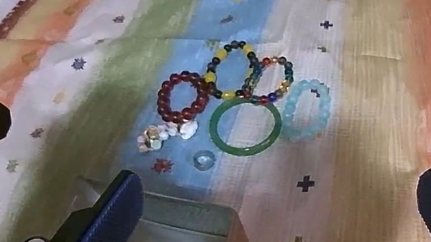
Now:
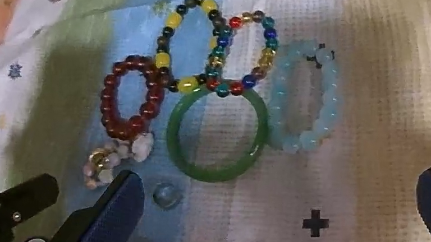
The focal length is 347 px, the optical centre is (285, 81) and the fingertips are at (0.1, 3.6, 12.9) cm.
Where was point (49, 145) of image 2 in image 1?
[105, 120]
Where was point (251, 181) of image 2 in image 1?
[265, 157]
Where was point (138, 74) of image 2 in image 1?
[190, 84]
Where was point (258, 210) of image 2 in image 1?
[268, 174]
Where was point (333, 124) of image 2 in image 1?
[323, 129]
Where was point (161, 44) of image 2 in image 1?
[211, 67]
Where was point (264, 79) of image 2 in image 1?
[281, 98]
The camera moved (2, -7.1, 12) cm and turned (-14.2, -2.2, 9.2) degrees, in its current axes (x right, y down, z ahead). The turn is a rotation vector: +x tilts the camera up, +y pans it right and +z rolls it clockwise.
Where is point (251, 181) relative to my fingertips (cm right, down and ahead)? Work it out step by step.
In image 1: (265, 157)
Lens distortion: small
Without the rotation = (265, 157) rotated by (14.2, 2.2, -9.2) degrees = (284, 71)
Parallax in y = 71 - 181 = -110 px
Pixels from centre = 71 - 81 = -10 px
Depth = (focal length * move down - pixels from centre * move ahead) / parallax = (347 * (-7.1) - (-10) * 12) / (-110) = (-2463.7 - (-120)) / (-110) = -2343.7 / (-110) = 21.3 cm
Right of the camera ≈ -2.2 cm
Down from the camera ≈ 6.4 cm
Offset = (right, down, depth) - fingertips = (-2.2, 6.4, 21.3) - (0.1, 3.6, 12.9) = (-2.3, 2.8, 8.4) cm
Would closing now pinch that exact spot? no
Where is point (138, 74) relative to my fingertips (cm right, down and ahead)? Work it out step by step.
In image 1: (190, 84)
Lens distortion: large, but it has little effect on this depth
Without the rotation = (190, 84) rotated by (14.2, 2.2, -9.2) degrees = (197, 12)
Parallax in y = 12 - 74 = -62 px
Pixels from centre = 12 - 81 = -69 px
Depth = (focal length * move down - pixels from centre * move ahead) / parallax = (347 * (-7.1) - (-69) * 12) / (-62) = (-2463.7 - (-828)) / (-62) = -1635.7 / (-62) = 26.4 cm
Right of the camera ≈ -11.9 cm
Down from the camera ≈ -0.6 cm
Offset = (right, down, depth) - fingertips = (-11.9, -0.6, 26.4) - (0.1, 3.6, 12.9) = (-12.0, -4.2, 13.5) cm
Would closing now pinch that exact spot? no
